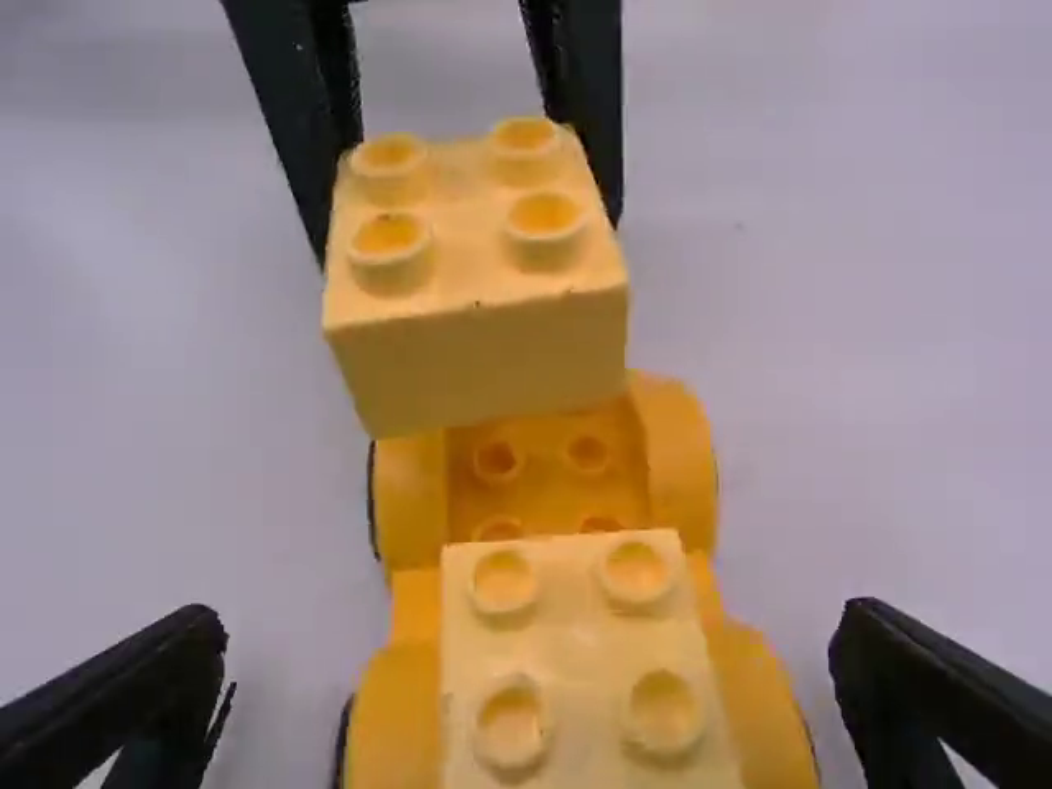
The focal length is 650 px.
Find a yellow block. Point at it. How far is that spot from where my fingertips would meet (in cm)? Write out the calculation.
Where the fingertips would meet: at (532, 638), depth ≈ 9.5 cm
Yellow block: at (477, 299), depth ≈ 6.6 cm
Forward = object depth − fingertip depth = 6.6 − 9.5 = -2.9 cm
Right of the fingertips ≈ -0.6 cm
Down from the fingertips ≈ -4.5 cm
Distance = √(forward² + right² + down²) = √((-2.9)² + (-0.6)² + (-4.5)²) = 5.4 cm
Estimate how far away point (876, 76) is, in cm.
28.3
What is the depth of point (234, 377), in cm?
16.3
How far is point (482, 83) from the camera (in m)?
0.277
